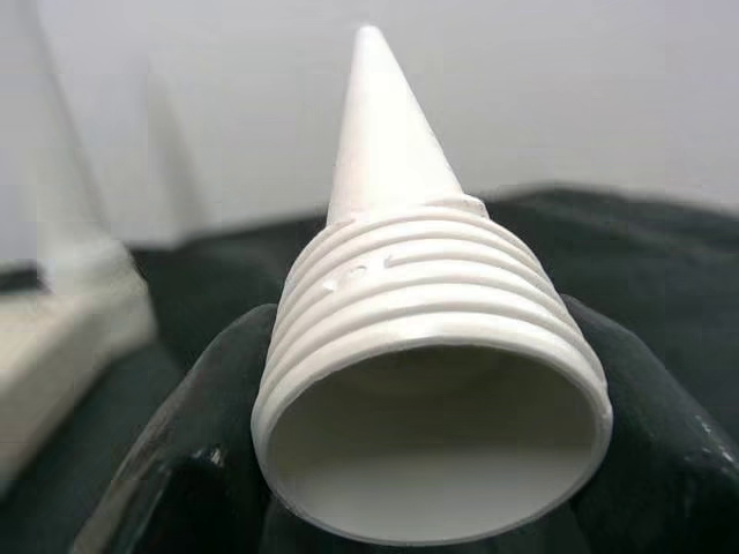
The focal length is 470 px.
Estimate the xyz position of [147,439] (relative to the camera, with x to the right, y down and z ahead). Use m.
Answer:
(-0.028, 0.021, 0.058)

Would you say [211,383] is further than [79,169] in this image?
No

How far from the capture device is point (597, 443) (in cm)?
6.1

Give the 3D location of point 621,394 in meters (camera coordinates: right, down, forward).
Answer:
(0.033, 0.016, 0.061)

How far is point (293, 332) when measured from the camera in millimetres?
61

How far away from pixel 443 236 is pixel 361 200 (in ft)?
0.072

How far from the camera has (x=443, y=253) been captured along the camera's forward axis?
0.061 metres

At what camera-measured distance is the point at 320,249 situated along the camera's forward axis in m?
0.070

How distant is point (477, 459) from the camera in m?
0.073

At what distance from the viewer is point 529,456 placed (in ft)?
0.226

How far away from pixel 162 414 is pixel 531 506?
52mm

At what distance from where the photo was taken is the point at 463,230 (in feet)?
0.213

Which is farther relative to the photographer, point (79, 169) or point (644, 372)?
point (79, 169)

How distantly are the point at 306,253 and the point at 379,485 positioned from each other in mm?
38

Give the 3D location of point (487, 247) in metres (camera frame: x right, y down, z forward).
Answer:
(0.016, -0.003, 0.064)

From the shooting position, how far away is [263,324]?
7.6 cm

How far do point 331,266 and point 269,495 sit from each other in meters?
0.034

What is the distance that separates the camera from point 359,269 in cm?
6.1

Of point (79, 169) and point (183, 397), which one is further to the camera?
point (79, 169)
